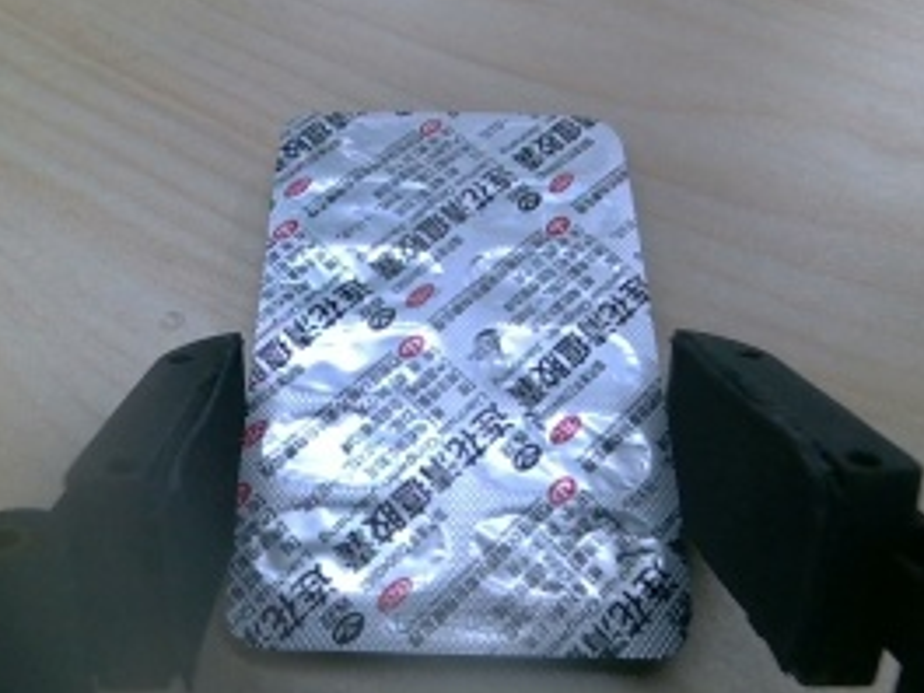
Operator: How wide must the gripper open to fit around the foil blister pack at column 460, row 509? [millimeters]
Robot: From the image, the width of the foil blister pack at column 460, row 509 is estimated at 51 millimeters.
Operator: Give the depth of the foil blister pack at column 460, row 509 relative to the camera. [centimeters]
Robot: In this image, the depth of the foil blister pack at column 460, row 509 is roughly 8.8 centimeters.
